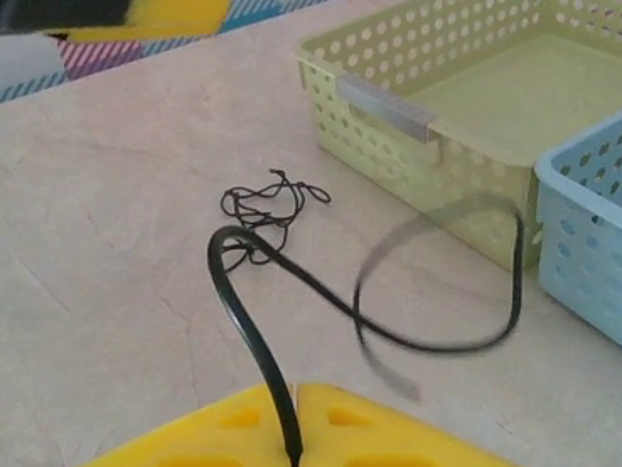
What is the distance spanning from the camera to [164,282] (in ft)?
1.311

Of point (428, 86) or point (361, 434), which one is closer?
point (361, 434)

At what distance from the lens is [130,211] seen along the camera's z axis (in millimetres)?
457

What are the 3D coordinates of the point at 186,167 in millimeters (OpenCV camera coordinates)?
(-94, -50, 493)

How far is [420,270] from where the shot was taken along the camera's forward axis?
1.275 feet

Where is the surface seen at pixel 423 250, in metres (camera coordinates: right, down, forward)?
(0.067, 0.009, 0.401)

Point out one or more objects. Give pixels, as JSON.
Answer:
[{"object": "black cable", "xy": [241, 321]}]

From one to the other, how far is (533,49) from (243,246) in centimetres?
33.7

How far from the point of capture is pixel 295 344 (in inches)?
13.95

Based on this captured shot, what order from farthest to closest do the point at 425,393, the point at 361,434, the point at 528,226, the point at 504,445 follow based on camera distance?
the point at 528,226, the point at 425,393, the point at 504,445, the point at 361,434

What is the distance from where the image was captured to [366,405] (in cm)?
8.5

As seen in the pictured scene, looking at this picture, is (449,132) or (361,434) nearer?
(361,434)

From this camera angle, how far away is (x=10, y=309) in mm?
392

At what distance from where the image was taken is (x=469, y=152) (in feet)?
1.145

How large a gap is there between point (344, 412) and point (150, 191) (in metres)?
0.410

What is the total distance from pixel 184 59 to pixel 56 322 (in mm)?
345

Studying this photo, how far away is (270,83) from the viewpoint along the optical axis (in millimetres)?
586

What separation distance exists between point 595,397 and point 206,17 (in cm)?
24.5
